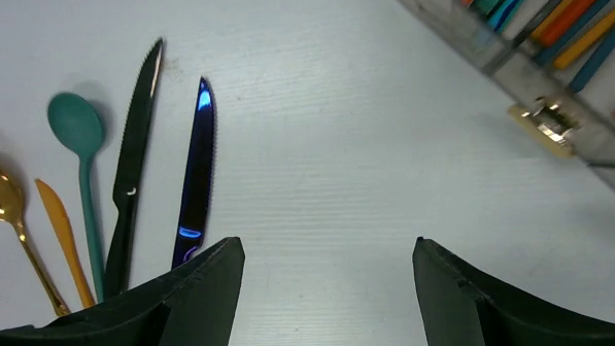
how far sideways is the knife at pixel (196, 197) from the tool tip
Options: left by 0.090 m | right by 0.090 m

left by 0.090 m

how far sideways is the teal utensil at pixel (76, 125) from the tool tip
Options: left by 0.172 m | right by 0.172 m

left by 0.172 m

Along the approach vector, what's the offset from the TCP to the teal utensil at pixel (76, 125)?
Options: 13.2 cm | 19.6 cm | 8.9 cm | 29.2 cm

13.2 cm

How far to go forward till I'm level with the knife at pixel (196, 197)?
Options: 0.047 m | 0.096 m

0.096 m

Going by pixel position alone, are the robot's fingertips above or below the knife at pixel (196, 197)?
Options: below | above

below

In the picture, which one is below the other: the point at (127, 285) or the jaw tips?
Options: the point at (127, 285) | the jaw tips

the point at (127, 285)

